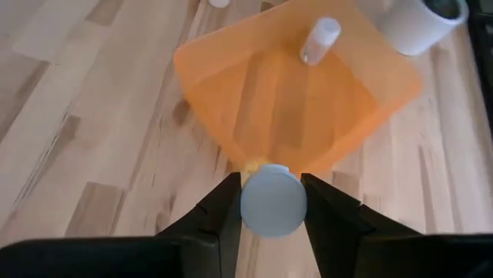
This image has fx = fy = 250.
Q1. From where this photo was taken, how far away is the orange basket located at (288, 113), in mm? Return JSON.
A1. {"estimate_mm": 318}

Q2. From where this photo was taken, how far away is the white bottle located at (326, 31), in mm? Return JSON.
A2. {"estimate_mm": 306}

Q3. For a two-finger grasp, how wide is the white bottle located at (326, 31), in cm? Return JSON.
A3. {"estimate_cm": 3}

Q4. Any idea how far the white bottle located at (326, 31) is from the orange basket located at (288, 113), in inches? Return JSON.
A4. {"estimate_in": 4}

